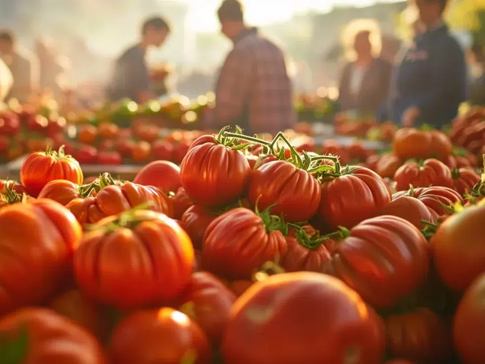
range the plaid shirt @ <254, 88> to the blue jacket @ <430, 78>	110 cm
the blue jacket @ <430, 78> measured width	42 cm
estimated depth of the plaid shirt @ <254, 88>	370 cm
